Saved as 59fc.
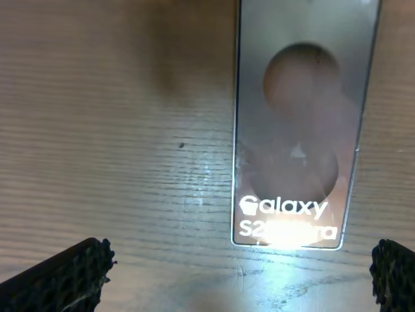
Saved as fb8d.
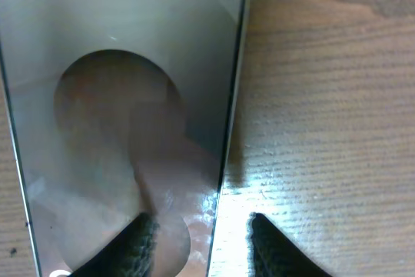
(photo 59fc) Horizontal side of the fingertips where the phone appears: right
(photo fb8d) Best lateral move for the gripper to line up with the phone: left.
